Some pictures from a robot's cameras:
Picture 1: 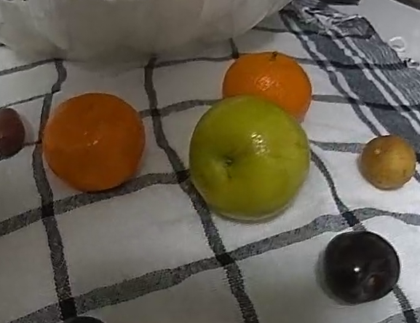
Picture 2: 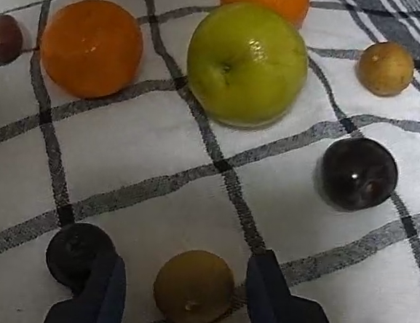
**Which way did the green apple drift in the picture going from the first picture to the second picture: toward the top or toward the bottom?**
toward the top

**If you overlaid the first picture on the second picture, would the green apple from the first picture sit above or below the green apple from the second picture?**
below

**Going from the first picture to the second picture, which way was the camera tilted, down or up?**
down

